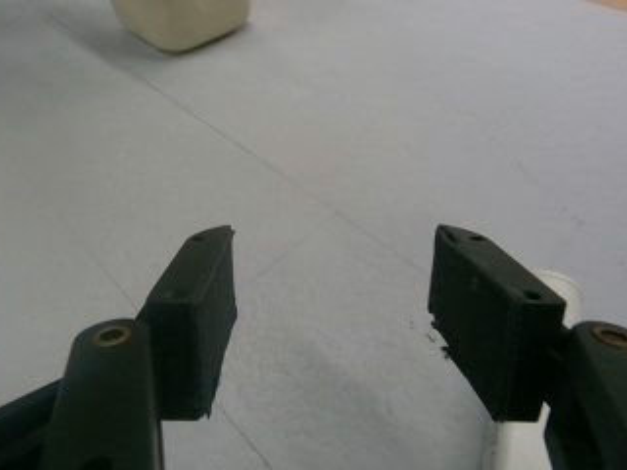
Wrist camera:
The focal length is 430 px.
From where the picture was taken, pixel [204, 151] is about 0.223 metres away.
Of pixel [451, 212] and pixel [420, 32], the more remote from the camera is pixel [420, 32].
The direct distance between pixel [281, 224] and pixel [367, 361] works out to 0.072 metres.
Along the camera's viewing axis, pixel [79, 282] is 0.171 metres out.
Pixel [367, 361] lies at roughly 0.151 metres from the camera.
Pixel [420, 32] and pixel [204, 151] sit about 0.186 metres from each other.
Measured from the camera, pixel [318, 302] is 0.166 metres away.
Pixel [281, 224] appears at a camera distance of 0.191 metres.
